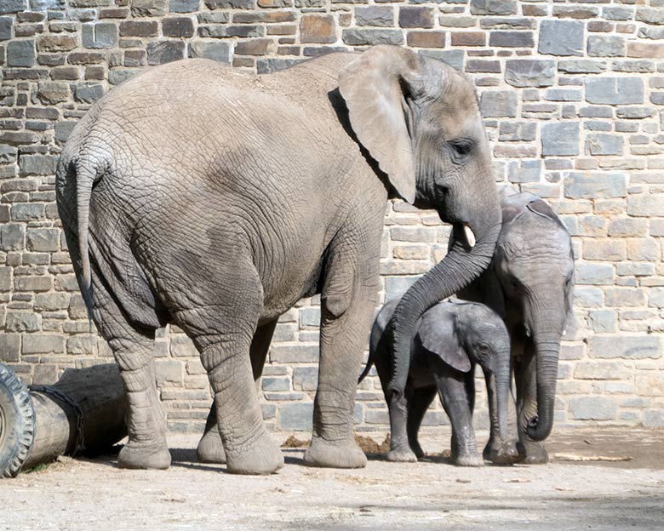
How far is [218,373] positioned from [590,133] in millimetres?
12563

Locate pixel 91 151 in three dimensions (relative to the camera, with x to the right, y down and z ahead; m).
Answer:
(-1.27, -0.61, 14.59)

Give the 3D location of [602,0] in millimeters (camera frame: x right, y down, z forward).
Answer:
(2667, -2617, 27234)

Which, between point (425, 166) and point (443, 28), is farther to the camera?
point (443, 28)

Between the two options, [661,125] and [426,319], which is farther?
[661,125]

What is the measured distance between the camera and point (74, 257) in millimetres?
15430

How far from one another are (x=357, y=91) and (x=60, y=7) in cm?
1201

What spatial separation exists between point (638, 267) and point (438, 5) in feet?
10.7

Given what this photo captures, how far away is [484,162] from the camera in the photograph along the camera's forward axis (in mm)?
17062

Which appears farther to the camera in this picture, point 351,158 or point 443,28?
point 443,28

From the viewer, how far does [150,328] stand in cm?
1527

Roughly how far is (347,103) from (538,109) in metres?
11.3

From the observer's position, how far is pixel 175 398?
2698cm

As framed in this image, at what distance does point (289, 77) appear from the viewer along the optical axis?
16.4 metres

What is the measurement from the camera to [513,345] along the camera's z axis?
17.9m

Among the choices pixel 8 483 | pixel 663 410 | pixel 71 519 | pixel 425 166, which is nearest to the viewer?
pixel 71 519

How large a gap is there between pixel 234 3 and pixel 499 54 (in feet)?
8.68

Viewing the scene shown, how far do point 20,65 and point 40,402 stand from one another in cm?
1209

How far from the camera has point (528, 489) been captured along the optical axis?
14.7 metres

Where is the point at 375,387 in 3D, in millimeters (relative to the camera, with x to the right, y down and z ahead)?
(426, 1187, 26828)

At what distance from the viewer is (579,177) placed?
27.1 m

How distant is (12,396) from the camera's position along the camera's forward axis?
14.7m

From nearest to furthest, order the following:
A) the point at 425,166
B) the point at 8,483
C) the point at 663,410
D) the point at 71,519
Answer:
1. the point at 71,519
2. the point at 8,483
3. the point at 425,166
4. the point at 663,410
